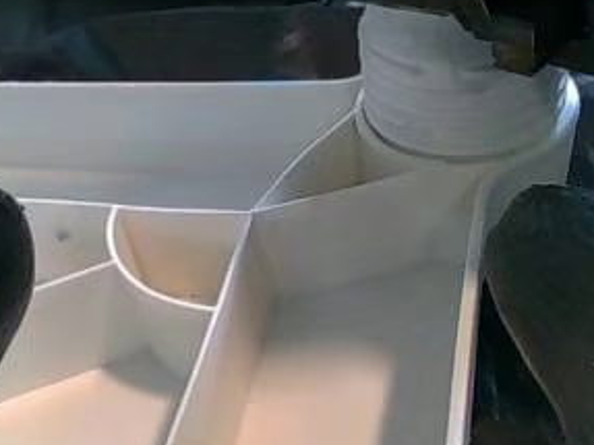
In this image, the spot at (528, 168) is behind the spot at (470, 386) by roughly 0.029 m.
The spot at (317, 162) has a depth from the camera of 0.213 m.
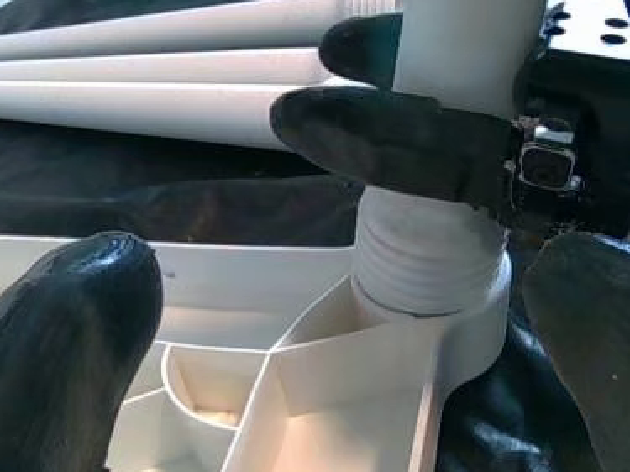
In this image, the spot at (192, 304) is behind the spot at (419, 272) by roughly 0.058 m.
The spot at (76, 257) has a depth from the camera of 0.086 m.
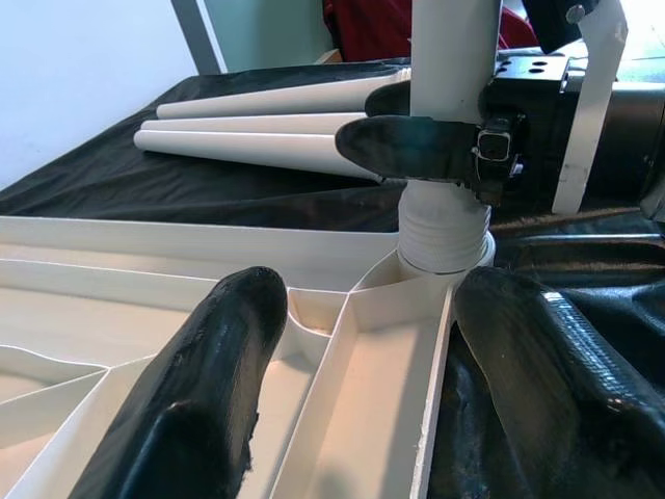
In this image, the spot at (619, 251) is behind the spot at (487, 322) by roughly 0.154 m.
The spot at (171, 394) has a depth from the camera of 0.060 m.
